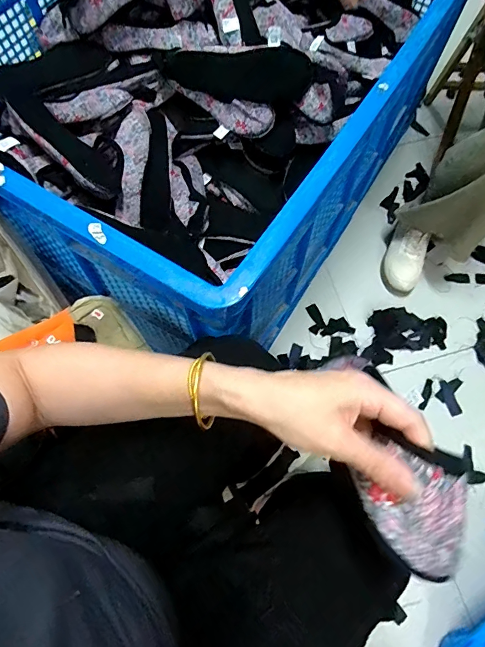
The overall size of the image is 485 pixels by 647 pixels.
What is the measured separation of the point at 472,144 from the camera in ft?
2.491

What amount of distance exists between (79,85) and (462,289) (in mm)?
957

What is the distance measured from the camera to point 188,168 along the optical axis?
32.02 inches

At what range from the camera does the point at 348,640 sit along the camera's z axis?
0.356m

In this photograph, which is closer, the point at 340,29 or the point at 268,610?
the point at 268,610

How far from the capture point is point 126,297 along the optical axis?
0.601m

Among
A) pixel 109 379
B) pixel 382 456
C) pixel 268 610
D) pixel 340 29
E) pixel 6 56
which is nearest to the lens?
pixel 382 456

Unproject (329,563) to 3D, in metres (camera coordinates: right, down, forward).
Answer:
(0.083, 0.227, 0.383)

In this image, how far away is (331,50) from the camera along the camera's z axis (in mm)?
797

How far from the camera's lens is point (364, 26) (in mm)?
924

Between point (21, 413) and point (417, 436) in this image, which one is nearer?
point (417, 436)

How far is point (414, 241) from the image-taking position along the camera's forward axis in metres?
0.965

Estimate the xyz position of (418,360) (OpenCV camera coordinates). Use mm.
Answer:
(403, 84, 927)

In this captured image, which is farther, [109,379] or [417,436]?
[109,379]

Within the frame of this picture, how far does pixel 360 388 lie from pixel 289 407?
49 mm

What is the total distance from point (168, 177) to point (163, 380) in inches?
22.22

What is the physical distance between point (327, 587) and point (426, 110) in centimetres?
132.4

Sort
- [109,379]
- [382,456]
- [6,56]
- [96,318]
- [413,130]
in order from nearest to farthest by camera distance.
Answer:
[382,456], [109,379], [96,318], [6,56], [413,130]

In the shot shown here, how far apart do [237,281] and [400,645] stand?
761 millimetres

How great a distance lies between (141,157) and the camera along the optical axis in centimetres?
73.5

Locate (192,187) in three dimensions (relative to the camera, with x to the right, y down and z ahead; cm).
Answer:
(-9.7, -26.3, 77.9)

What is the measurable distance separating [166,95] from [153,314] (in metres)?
0.499

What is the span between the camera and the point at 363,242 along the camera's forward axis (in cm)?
103.1
